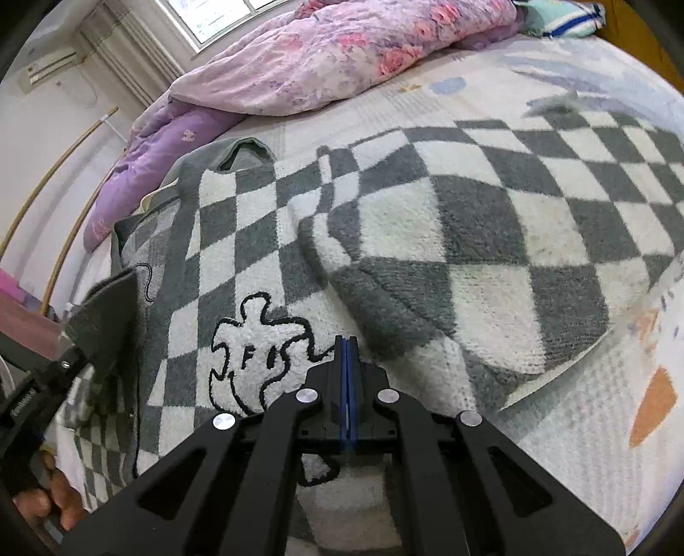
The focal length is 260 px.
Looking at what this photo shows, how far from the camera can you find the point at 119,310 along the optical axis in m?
0.176

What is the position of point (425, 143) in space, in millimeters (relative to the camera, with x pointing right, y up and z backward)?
(58, 91, -154)

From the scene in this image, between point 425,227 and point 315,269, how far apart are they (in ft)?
0.224

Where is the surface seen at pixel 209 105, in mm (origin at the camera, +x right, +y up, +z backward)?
(-286, 377, -427)

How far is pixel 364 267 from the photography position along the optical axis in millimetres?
124

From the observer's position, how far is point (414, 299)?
0.360 ft

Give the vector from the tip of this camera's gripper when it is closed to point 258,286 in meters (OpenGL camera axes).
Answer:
(-0.059, 0.031, -0.051)

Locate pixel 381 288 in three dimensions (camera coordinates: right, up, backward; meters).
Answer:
(0.018, -0.004, -0.117)

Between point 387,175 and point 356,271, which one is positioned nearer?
point 356,271

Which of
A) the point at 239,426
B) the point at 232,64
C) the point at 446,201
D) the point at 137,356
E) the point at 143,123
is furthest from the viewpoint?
the point at 143,123

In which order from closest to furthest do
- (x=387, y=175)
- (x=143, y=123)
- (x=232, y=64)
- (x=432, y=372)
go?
1. (x=432, y=372)
2. (x=387, y=175)
3. (x=232, y=64)
4. (x=143, y=123)

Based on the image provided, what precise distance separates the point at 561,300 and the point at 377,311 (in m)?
0.088

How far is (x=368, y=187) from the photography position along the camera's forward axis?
0.154 m

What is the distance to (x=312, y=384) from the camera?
0.089m

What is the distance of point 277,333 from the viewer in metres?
0.156

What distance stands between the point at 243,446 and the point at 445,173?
160 mm

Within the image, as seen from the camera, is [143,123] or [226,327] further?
[143,123]

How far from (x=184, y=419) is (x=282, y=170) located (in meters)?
0.236

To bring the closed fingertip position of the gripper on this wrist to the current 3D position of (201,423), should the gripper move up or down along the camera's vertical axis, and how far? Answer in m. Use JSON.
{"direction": "down", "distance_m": 0.064}

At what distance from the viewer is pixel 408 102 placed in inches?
10.63

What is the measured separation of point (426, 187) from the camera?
132 mm

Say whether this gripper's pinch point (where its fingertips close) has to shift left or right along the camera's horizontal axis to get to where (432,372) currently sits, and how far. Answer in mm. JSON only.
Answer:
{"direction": "right", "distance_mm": 36}

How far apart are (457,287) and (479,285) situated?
0.010m

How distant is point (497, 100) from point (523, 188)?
0.200 meters

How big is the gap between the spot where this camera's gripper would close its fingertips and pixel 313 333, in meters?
0.022

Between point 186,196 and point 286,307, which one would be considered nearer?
point 286,307

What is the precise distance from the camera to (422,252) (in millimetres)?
118
